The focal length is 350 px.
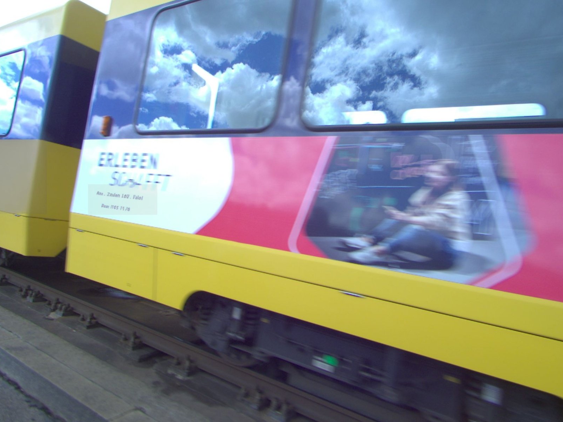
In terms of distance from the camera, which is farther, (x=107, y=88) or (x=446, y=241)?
(x=107, y=88)

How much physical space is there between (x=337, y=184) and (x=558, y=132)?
1037 mm

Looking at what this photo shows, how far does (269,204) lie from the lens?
229cm

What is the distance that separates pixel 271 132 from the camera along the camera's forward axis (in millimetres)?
2296

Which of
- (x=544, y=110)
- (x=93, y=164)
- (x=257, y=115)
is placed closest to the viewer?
(x=544, y=110)

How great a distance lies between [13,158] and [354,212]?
427 centimetres

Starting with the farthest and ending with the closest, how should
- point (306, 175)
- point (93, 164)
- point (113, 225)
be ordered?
1. point (93, 164)
2. point (113, 225)
3. point (306, 175)

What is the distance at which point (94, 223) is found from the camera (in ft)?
10.4

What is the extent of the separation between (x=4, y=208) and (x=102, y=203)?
196 centimetres

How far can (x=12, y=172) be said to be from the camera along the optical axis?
4181 mm

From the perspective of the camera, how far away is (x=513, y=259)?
5.24 feet

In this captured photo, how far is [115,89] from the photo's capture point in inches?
130

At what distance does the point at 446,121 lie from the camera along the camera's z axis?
5.84ft

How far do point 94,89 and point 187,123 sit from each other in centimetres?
149

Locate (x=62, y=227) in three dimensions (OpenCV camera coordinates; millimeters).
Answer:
(-2188, 163, 3464)

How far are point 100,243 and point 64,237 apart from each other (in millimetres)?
577

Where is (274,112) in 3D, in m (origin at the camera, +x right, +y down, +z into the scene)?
(-0.05, -0.69, 2.54)

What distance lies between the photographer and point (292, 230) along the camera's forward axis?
215 cm

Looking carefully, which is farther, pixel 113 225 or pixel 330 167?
pixel 113 225

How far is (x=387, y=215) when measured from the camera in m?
1.90

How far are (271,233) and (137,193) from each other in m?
1.39

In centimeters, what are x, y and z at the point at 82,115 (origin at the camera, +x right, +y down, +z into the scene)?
(-200, -93, 352)
